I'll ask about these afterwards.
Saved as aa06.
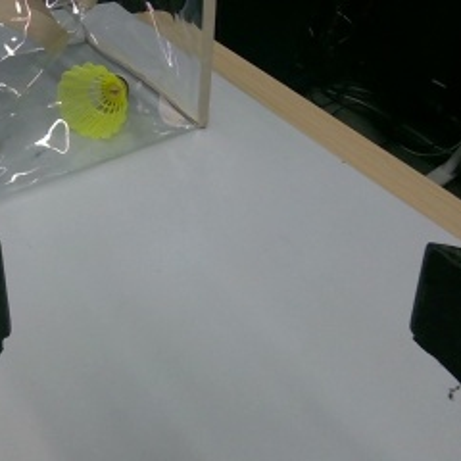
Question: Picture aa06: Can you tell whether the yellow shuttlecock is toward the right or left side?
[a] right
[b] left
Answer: [b]

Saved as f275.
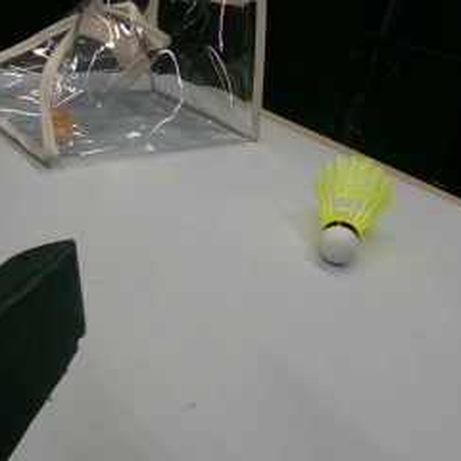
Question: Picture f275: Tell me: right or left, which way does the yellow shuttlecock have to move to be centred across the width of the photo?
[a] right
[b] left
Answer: [b]

